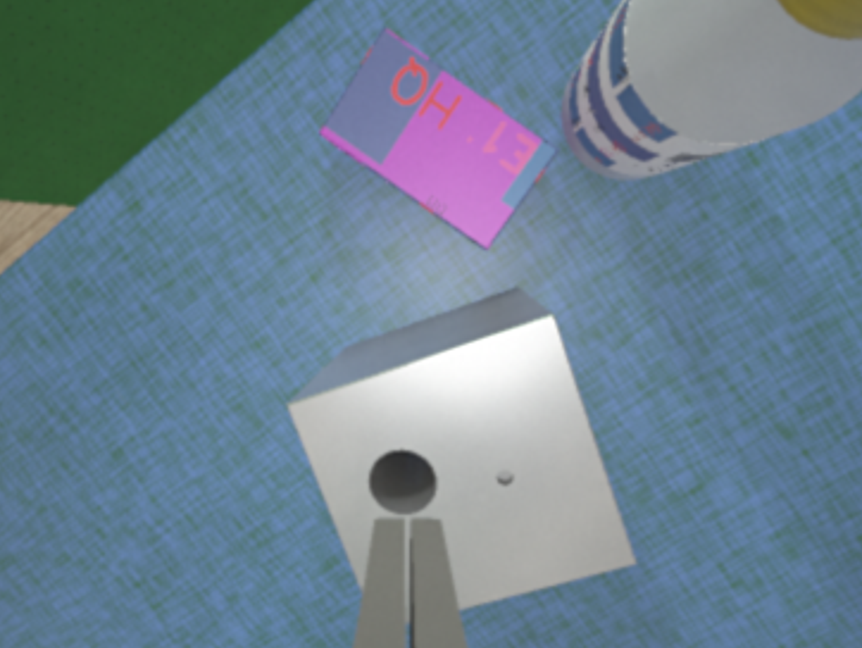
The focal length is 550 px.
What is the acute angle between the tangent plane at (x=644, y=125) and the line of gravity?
0 degrees.
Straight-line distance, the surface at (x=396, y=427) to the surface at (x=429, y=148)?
3.7 inches.
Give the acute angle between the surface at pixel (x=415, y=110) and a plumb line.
90 degrees.
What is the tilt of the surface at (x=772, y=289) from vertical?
90 degrees.
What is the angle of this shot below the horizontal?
81 degrees.
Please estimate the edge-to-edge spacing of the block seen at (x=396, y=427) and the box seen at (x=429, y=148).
0.7 inches.
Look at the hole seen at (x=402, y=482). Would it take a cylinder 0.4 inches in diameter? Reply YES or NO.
YES.
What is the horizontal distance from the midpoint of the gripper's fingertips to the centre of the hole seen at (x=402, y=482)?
0.6 inches.
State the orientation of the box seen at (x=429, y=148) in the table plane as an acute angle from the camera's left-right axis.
35 degrees.
